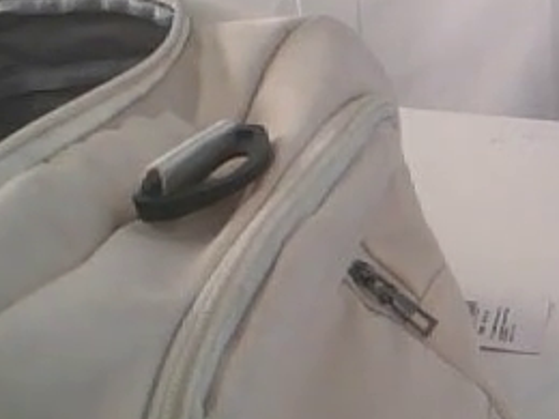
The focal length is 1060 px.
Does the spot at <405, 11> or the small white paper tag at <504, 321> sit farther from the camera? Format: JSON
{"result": "spot at <405, 11>"}

